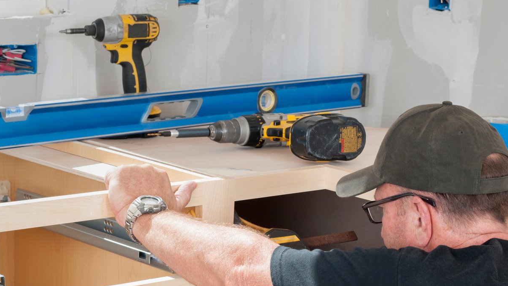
Prompt: The eyeglasses or the spot at pixel (134, 56): which one is nearer the camera?
Response: I'd say the eyeglasses.

Prompt: What's the camera depth reading for the silver wristwatch?
Response: The camera is 172 cm from the silver wristwatch.

Prompt: Can you tell how far the olive green baseball cap at (434, 153) is from the camera?
Response: Around 167 cm.

Prompt: What is the distance between the eyeglasses at (379, 210) and the olive green baseball cap at (434, 153), measured point to point?
Response: Roughly 22 cm.

Prompt: i need the depth for the spot at pixel (213, 235)
Response: Depth: 169 cm.

Prompt: Let me know whether the spot at pixel (450, 196) is farther from the camera than 78 cm.
Response: yes

Prompt: Please determine how far apart the spot at pixel (213, 235) and the silver wristwatch at (141, 209) are.
Response: Just about 12 cm.

